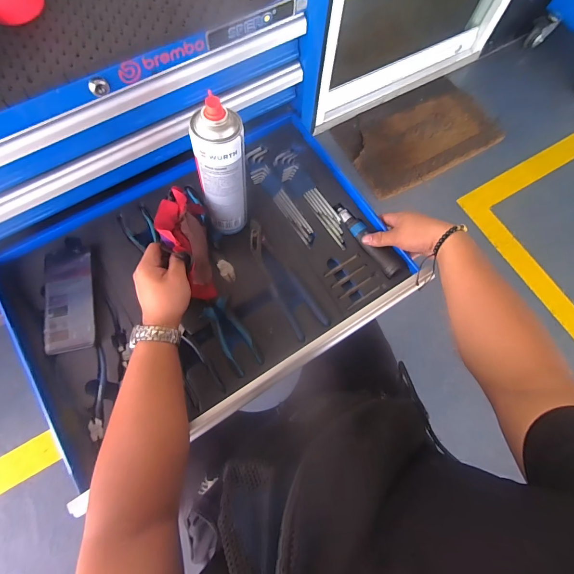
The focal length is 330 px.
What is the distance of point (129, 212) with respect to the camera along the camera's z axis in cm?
57.5

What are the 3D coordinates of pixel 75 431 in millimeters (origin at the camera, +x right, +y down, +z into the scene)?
(-303, 207, 473)

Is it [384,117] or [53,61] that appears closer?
[53,61]

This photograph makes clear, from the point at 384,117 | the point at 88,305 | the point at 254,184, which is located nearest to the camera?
the point at 88,305

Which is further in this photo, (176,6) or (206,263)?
(206,263)

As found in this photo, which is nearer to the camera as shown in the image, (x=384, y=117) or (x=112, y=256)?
(x=112, y=256)

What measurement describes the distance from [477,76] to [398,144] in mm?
903

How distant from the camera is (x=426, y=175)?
144.5 centimetres

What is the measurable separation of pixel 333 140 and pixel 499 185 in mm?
761

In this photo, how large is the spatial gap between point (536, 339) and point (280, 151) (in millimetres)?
508

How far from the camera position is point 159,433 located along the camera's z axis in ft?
1.289

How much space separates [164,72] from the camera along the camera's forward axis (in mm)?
423

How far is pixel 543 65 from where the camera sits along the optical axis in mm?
1671

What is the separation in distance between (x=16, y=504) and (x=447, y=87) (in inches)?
95.52

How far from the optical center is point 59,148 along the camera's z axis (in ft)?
1.592

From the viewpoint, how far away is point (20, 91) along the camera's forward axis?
1.146 ft

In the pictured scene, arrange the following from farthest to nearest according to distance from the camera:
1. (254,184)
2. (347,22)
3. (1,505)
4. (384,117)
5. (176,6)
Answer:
(347,22) > (384,117) > (1,505) > (254,184) > (176,6)

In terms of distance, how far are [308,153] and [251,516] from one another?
1.887 feet

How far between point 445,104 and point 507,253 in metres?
0.797

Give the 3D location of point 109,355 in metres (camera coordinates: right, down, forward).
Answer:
(-0.272, 0.105, 0.506)

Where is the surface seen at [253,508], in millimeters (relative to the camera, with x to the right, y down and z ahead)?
(-26, 175, 261)

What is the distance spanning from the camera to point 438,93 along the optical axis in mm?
1602

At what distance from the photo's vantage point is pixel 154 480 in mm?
374
